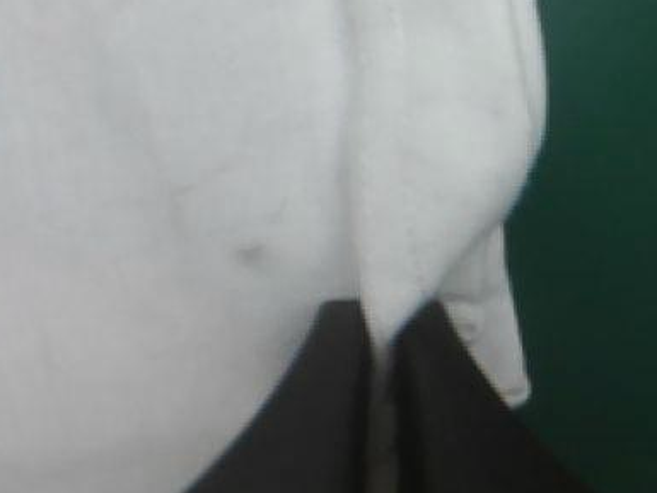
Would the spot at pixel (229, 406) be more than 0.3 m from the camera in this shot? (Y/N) N
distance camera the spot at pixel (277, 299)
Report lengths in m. 0.121
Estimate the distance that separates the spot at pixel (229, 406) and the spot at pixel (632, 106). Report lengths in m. 0.072
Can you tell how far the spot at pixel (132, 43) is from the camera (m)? 0.109
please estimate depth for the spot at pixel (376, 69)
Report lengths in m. 0.111
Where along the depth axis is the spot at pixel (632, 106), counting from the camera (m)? 0.114
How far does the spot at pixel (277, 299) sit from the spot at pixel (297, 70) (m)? 0.033
